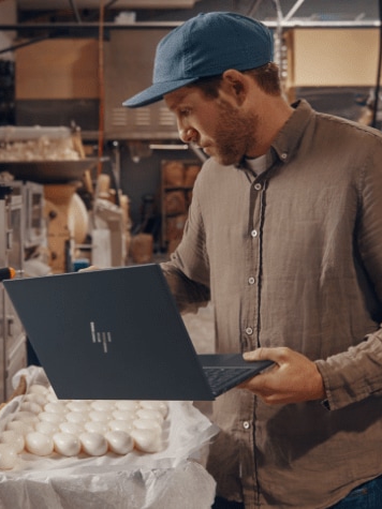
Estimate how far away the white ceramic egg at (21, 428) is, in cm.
184.3
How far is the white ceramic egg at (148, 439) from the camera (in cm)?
177.4
